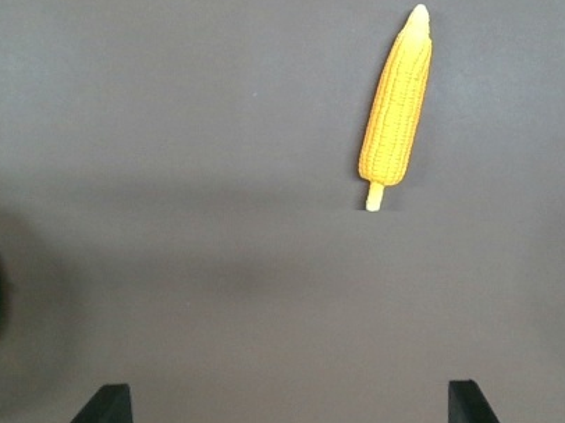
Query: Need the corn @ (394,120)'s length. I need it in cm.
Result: It's 21.4 centimeters long.
